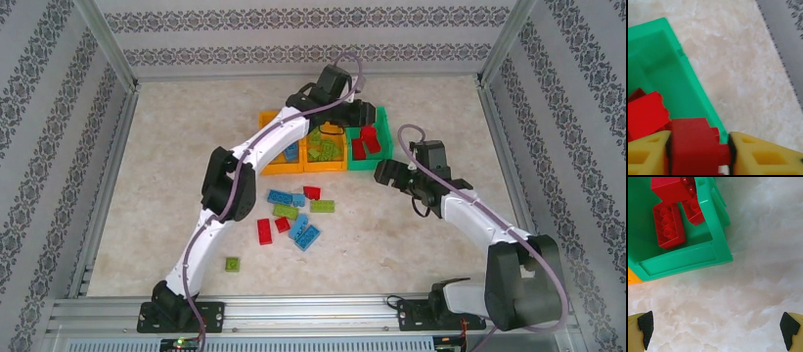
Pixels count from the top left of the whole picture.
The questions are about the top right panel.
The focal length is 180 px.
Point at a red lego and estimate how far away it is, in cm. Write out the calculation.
Location: (693, 143)
Edges: (671, 149), (729, 149)
Size in the image = 729 - 671 = 58 px
Physical size ≈ 2.6 cm
Depth = focal length · physical size / size in the image = 180 · 2.6 / 58 = 8.1 cm
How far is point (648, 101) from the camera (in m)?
0.157
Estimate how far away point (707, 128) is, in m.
0.087
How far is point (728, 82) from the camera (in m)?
0.309
